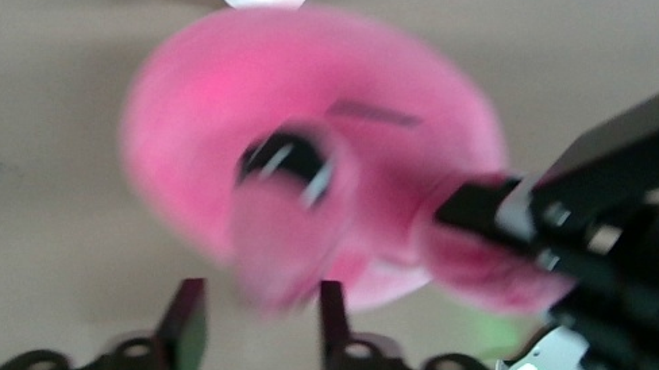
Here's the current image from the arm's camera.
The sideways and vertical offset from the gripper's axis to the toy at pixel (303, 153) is 1.4cm to the right and 4.7cm up.
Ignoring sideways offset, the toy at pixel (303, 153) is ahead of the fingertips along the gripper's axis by 6.8cm.
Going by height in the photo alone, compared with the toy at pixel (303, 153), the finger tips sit lower.
